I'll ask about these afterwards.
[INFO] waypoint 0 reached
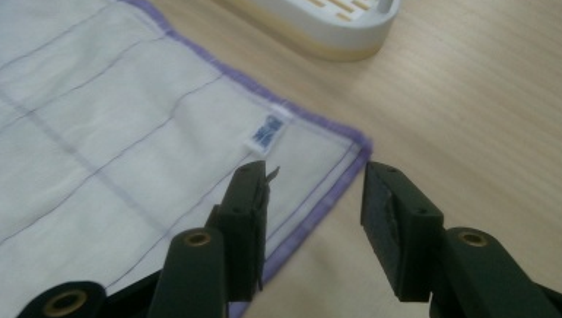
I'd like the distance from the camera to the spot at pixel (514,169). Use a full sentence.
The spot at pixel (514,169) sits 164 millimetres from the camera.

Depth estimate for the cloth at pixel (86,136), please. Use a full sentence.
The cloth at pixel (86,136) sits 155 millimetres from the camera.

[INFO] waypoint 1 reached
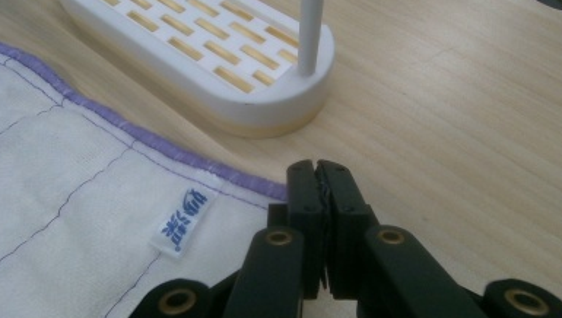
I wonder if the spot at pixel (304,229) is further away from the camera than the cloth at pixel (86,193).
No

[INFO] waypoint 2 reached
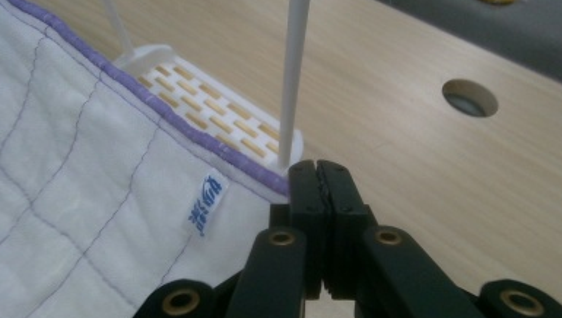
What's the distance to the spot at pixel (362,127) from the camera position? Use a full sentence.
The spot at pixel (362,127) is at a depth of 250 millimetres.

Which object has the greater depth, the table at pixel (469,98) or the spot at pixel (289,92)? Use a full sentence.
Measured from the camera, the farther of the table at pixel (469,98) and the spot at pixel (289,92) is the table at pixel (469,98).

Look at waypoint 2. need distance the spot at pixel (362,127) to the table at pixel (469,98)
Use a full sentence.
The vector from the spot at pixel (362,127) to the table at pixel (469,98) has a length of 123 millimetres.

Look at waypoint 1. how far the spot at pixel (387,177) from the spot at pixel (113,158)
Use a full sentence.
The spot at pixel (113,158) lies at a distance from the spot at pixel (387,177) of about 118 millimetres.

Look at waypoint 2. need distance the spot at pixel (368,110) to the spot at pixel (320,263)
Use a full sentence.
The spot at pixel (368,110) and the spot at pixel (320,263) sit about 207 millimetres from each other.

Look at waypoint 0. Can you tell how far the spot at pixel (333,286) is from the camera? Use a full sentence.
The distance from the camera to the spot at pixel (333,286) is 130 millimetres.

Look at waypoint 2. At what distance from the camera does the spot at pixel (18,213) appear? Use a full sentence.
The depth of the spot at pixel (18,213) is 192 millimetres.

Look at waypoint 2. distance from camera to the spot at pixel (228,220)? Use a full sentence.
The camera sees the spot at pixel (228,220) at a depth of 160 millimetres.

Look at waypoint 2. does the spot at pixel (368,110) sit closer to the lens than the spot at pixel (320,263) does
No

